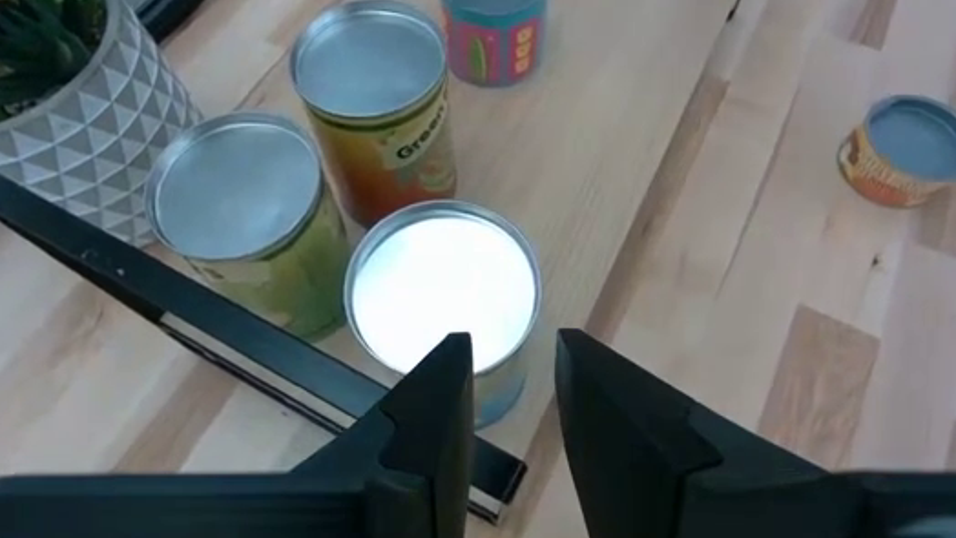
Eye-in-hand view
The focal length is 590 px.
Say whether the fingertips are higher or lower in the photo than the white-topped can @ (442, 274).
In the photo, the fingertips appear lower than the white-topped can @ (442, 274).
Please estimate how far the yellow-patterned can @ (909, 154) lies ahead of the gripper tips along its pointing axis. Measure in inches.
Estimated 10.3 in.
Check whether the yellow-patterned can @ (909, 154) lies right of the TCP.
yep
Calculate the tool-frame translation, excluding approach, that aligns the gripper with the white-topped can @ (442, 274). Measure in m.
The gripper should go 0.016 m to the left and 0.024 m down.
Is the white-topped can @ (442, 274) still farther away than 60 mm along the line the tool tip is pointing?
yep
